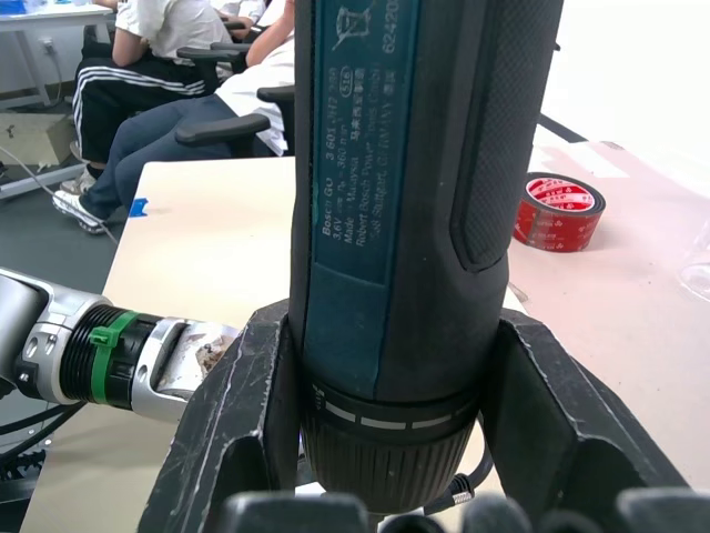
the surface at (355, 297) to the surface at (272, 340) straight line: 1.8 centimeters
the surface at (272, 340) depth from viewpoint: 7.2 centimeters
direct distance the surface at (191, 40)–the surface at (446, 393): 187.1 centimeters
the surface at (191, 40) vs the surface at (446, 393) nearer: The surface at (446, 393)
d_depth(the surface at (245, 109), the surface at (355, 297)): 120.3 centimeters
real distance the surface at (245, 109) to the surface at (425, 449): 132.6 centimeters
